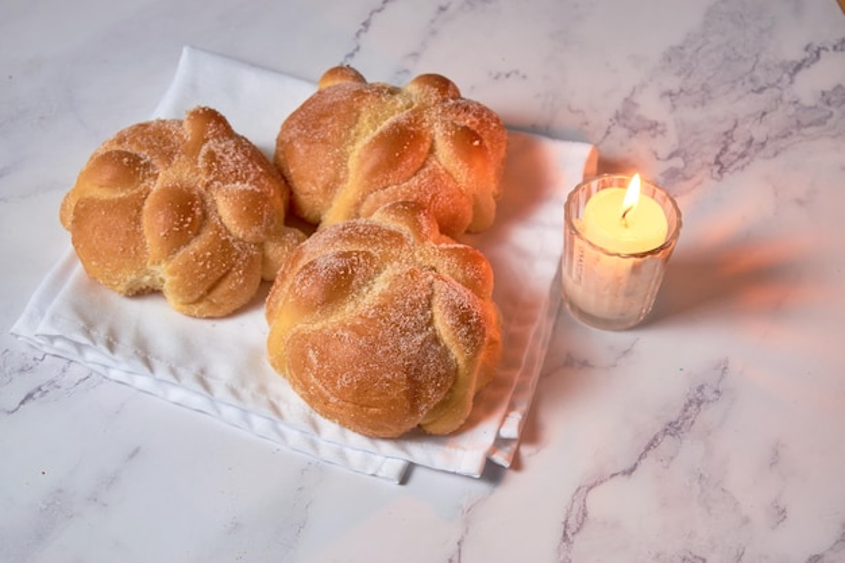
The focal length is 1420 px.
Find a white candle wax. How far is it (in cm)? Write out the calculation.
Position in the image: (624, 223)
Edge pixels: (583, 213), (667, 231)
Size in the image = sqrt((667 - 583)^2 + (231 - 213)^2) = 86 px
Real size ≈ 4.3 cm
Depth = focal length * real size / size in the image = 1420 * 4.3 / 86 = 71.0 cm
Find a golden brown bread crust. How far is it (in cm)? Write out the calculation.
Position in the image: (181, 213)
Edge pixels: (70, 192), (303, 238)
Size in the image = sqrt((303 - 70)^2 + (238 - 192)^2) = 237 px
Real size ≈ 11.9 cm
Depth = focal length * real size / size in the image = 1420 * 11.9 / 237 = 71.3 cm
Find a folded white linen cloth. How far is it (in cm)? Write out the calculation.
Position in the image: (239, 339)
Edge pixels: (16, 323), (559, 299)
Size in the image = sqrt((559 - 16)^2 + (323 - 299)^2) = 544 px
Real size ≈ 27.5 cm
Depth = focal length * real size / size in the image = 1420 * 27.5 / 544 = 71.8 cm
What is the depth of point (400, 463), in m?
0.686
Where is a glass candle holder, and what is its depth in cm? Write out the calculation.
Position in the image: (612, 270)
Edge pixels: (604, 328), (624, 176)
Size in the image = sqrt((624 - 604)^2 + (328 - 176)^2) = 153 px
Real size ≈ 7.7 cm
Depth = focal length * real size / size in the image = 1420 * 7.7 / 153 = 71.5 cm
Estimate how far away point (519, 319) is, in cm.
73.0
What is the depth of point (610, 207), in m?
0.714
